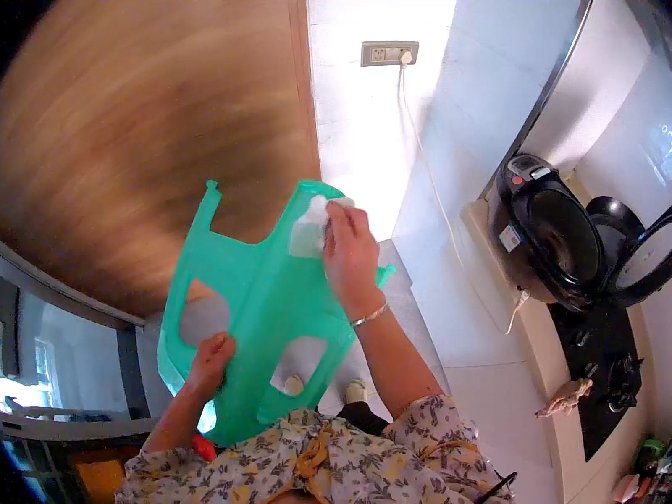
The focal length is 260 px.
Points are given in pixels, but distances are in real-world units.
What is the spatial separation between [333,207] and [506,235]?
362 mm

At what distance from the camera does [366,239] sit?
305mm

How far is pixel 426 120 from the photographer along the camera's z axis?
2.304ft

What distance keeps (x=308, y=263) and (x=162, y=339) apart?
394 mm

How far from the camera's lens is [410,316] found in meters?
1.303

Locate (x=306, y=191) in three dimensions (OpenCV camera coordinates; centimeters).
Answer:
(-4.1, -8.3, 34.8)

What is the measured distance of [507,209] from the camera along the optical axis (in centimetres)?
42.4

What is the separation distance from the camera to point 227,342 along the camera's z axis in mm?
325

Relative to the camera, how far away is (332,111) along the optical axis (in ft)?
2.100

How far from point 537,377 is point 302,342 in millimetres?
933

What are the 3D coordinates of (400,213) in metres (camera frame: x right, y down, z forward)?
(0.317, -0.191, 1.239)

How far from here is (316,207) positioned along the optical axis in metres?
0.312

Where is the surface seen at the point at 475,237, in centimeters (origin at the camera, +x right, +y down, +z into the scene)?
(36.5, -3.9, 60.4)

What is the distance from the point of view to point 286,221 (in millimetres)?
362

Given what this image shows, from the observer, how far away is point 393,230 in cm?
140.3
